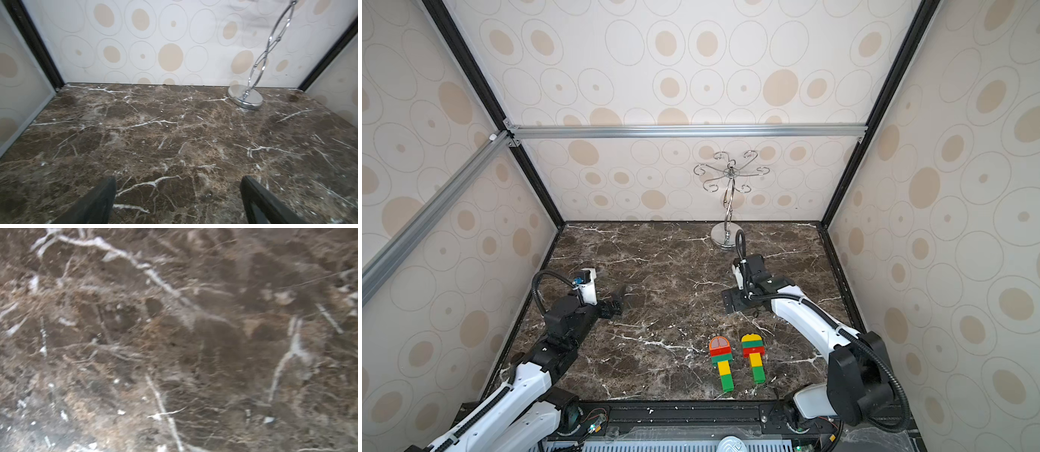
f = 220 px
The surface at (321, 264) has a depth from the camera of 22cm.
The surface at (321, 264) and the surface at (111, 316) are 18cm apart.
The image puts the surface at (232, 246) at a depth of 21cm.
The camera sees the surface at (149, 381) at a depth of 19cm.
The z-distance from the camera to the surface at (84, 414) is 19cm.
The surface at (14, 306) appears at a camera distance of 19cm.
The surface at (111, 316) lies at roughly 20cm from the camera.
